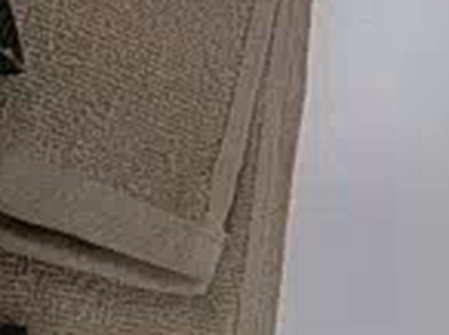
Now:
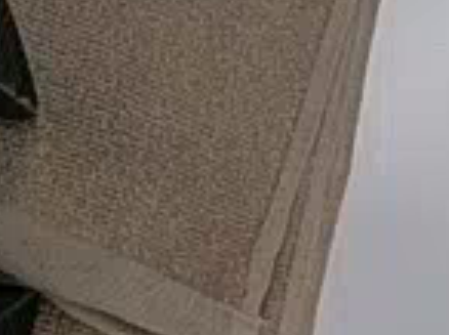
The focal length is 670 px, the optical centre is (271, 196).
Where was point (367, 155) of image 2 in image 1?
[325, 40]
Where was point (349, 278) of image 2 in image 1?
[319, 157]
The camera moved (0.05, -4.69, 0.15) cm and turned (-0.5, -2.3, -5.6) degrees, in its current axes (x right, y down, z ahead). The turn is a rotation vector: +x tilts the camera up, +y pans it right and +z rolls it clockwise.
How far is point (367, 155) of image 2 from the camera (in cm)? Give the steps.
In image 1: (325, 40)
Lens distortion: small
With the camera's turn undone = (325, 40) rotated by (0.5, 2.3, 5.6) degrees = (368, 40)
Parallax in y = 40 - 155 = -115 px
Pixels from centre = 40 - 196 = -156 px
Depth = (focal length * move down - pixels from centre * move ahead) / parallax = (670 * (-4.69) - (-156) * 0.15) / (-115) = (-3142.3 - (-23.4)) / (-115) = -3118.9 / (-115) = 27.1 cm
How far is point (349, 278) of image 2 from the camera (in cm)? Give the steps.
In image 1: (319, 157)
Lens distortion: small
With the camera's turn undone = (319, 157) rotated by (0.5, 2.3, 5.6) degrees = (350, 157)
Parallax in y = 157 - 278 = -121 px
Pixels from centre = 157 - 196 = -39 px
Depth = (focal length * move down - pixels from centre * move ahead) / parallax = (670 * (-4.69) - (-39) * 0.15) / (-121) = (-3142.3 - (-5.85)) / (-121) = -3136.45 / (-121) = 25.9 cm
